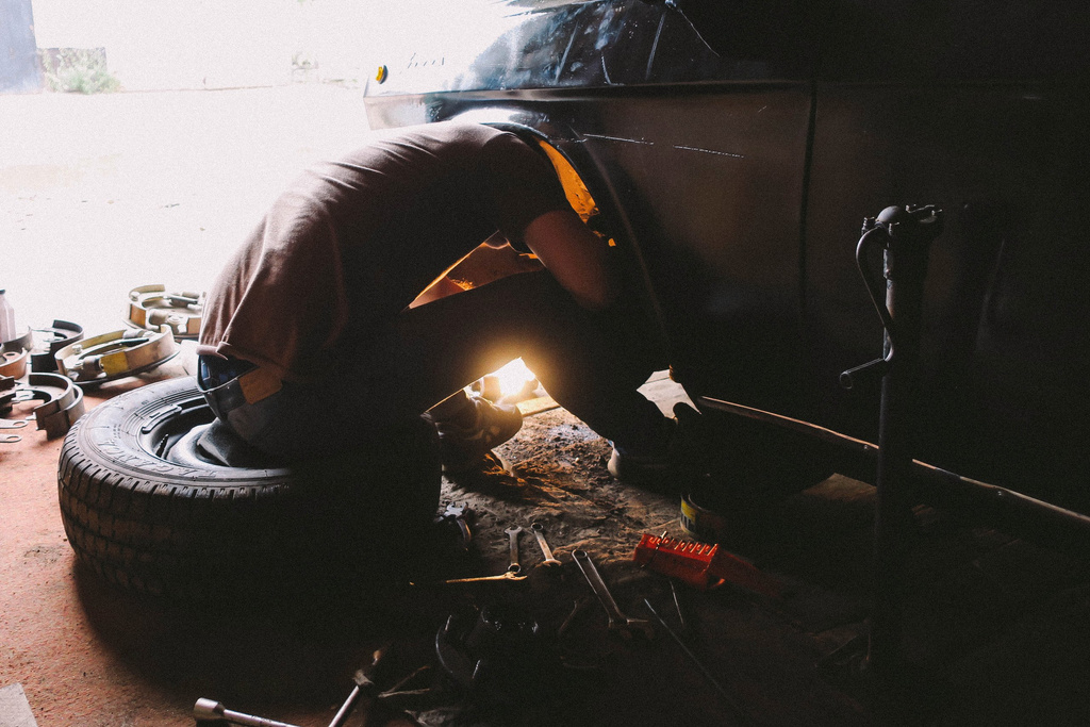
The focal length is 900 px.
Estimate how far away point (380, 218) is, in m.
1.384
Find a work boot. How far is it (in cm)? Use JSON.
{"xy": [474, 432], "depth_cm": 185.6}
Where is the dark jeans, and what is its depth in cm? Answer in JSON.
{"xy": [456, 362], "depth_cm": 151.1}
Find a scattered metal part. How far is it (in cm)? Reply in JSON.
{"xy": [116, 356], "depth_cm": 234.9}
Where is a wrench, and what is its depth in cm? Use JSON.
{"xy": [608, 599], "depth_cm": 142.3}
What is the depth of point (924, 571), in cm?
149.3
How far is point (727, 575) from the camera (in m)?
1.465
